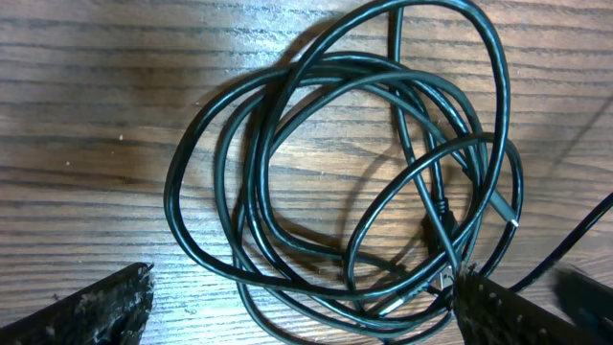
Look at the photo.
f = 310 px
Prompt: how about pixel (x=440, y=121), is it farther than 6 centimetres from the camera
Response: Yes

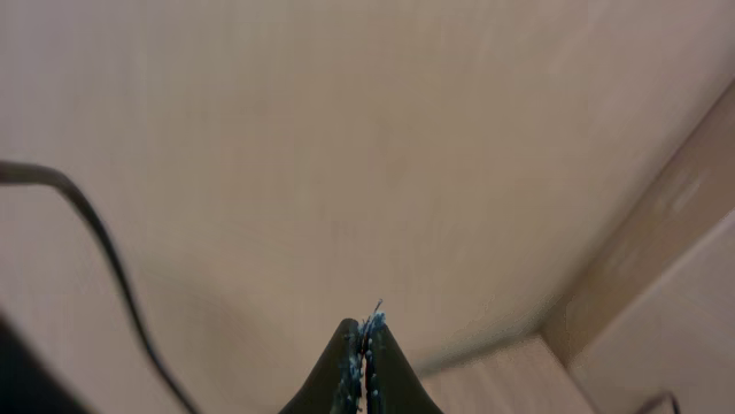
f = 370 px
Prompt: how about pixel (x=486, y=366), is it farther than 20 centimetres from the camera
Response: Yes

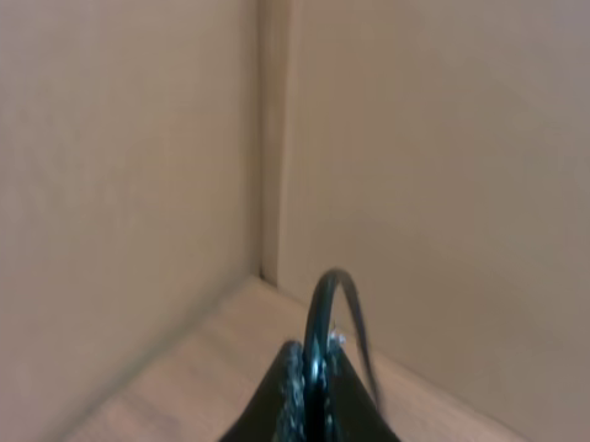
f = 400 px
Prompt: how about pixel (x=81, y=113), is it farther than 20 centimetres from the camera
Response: Yes

